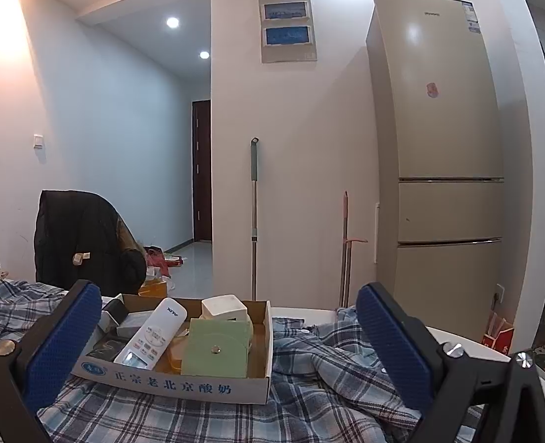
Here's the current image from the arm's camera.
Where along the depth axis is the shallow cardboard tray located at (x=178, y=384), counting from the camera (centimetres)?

Around 26.8 centimetres.

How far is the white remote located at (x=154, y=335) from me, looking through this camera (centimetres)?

Depth: 33.7 centimetres.

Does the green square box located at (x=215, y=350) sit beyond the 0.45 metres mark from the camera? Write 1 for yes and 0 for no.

0

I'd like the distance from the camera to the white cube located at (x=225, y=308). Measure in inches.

14.2 inches, roughly.

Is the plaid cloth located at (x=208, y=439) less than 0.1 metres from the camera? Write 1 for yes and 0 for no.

0

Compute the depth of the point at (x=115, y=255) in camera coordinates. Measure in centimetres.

I'd say 141.9 centimetres.

